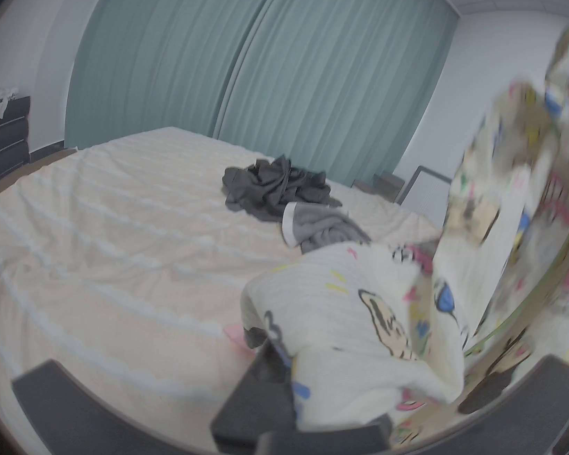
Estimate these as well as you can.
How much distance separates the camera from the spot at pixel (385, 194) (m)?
1.624 metres

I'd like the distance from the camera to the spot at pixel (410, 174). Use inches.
55.8 inches

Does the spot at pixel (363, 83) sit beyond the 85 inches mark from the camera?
no

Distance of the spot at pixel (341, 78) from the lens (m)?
1.104 metres

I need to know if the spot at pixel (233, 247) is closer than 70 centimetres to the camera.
yes

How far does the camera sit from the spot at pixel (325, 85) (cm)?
113.4 centimetres

